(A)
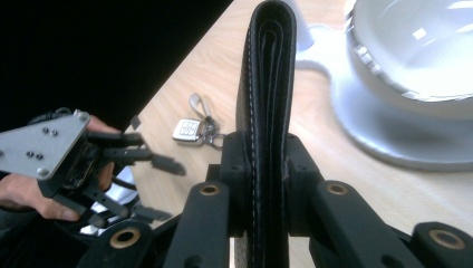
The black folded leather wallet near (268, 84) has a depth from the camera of three inches.
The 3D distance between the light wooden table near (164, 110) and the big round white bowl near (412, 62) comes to fifteen inches.
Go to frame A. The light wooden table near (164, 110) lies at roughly eighteen inches from the camera.
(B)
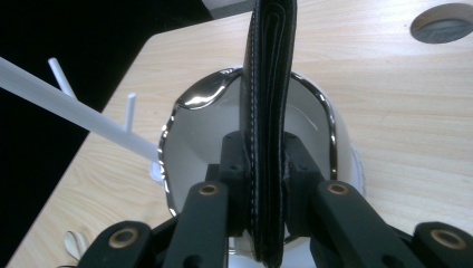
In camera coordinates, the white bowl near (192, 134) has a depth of eight inches.
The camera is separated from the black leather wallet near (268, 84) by three inches.
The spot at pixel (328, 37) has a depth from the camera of eleven inches.
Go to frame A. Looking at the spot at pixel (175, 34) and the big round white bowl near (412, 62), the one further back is the spot at pixel (175, 34).
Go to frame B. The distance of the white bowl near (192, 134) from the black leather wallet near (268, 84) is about five inches.
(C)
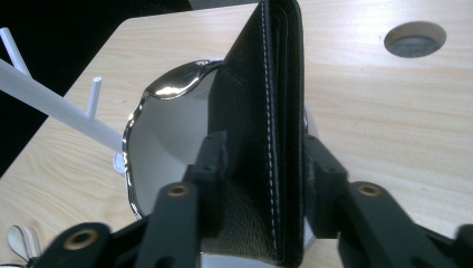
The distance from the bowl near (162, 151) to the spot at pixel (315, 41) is nine inches.
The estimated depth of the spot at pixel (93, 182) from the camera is thirteen inches.
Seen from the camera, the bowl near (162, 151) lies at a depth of eight inches.
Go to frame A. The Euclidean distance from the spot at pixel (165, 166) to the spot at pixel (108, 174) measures three inches.
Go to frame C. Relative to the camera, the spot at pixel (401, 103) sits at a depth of eight inches.
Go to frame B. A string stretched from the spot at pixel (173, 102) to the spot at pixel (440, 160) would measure thirteen inches.
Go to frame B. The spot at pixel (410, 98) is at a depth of eight inches.
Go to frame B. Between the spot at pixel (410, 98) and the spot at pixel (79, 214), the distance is eighteen inches.
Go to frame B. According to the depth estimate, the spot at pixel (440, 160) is seven inches from the camera.
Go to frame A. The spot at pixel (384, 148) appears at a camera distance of eight inches.
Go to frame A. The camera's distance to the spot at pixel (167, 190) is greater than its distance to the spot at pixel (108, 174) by three inches.
